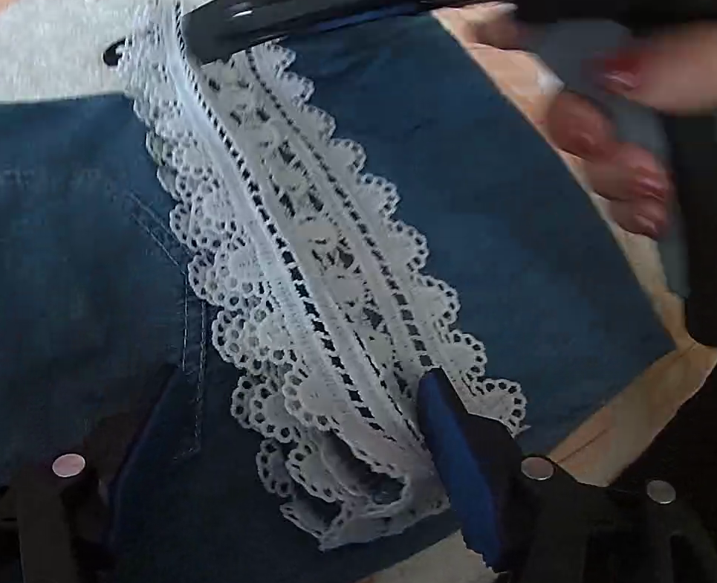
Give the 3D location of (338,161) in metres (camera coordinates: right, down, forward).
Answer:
(-0.006, -0.044, 0.151)

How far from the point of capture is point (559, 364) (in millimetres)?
157

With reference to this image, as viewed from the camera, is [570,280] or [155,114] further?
[570,280]

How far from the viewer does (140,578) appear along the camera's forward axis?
0.282 ft

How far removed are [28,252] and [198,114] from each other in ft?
0.23

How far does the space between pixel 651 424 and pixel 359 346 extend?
0.555ft

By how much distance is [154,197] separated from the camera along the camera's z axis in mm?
131

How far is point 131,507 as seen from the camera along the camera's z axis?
0.242ft

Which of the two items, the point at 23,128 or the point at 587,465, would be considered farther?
the point at 587,465

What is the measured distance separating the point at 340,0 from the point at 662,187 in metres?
0.10

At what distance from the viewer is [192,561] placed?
0.09m

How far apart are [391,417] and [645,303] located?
0.15 meters

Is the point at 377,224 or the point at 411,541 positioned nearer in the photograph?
the point at 411,541

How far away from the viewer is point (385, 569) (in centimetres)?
12.2

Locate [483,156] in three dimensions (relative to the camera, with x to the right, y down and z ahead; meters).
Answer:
(0.057, -0.059, 0.194)

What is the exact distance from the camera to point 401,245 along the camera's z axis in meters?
0.14

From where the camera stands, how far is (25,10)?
18.1 centimetres
